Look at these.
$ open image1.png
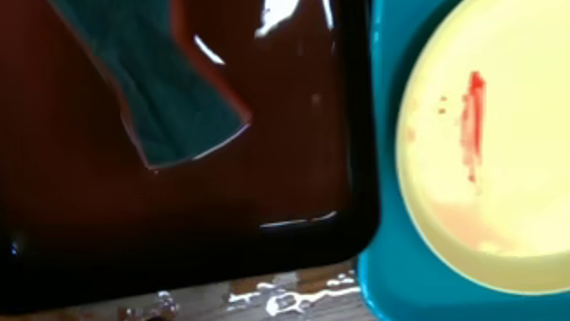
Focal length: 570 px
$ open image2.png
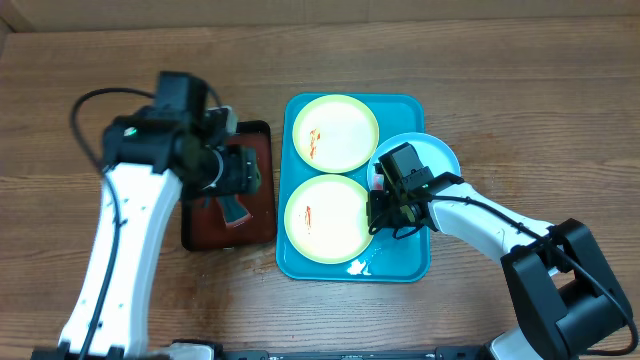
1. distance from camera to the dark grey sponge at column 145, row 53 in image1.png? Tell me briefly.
25.0 centimeters.
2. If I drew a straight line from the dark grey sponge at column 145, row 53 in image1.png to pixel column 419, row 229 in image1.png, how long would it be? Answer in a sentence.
It's about 15.9 centimeters.
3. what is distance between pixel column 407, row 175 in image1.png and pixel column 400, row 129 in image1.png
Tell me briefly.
Estimated: 2.7 centimeters.
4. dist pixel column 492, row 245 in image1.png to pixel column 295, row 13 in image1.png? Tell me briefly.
Estimated: 17.1 centimeters.
